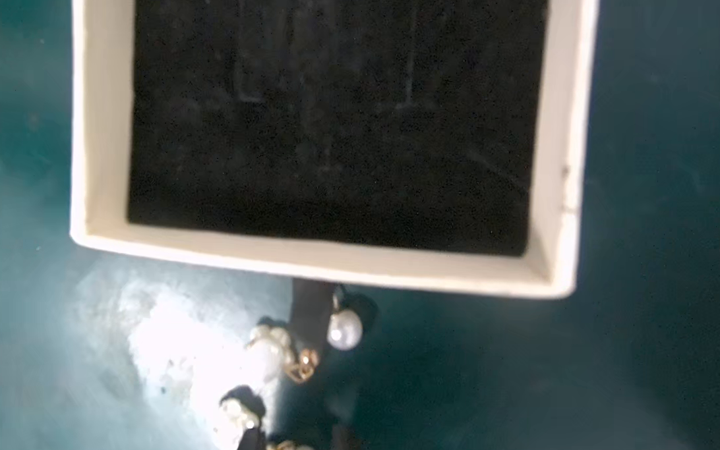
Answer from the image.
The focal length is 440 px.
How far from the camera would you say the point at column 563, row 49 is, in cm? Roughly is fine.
7cm
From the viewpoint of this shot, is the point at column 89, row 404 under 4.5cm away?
no
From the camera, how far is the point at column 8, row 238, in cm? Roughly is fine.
11cm
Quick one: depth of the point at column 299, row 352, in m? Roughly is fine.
0.10m
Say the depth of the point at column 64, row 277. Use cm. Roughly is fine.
11cm
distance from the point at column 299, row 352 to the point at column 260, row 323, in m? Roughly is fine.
0.01m
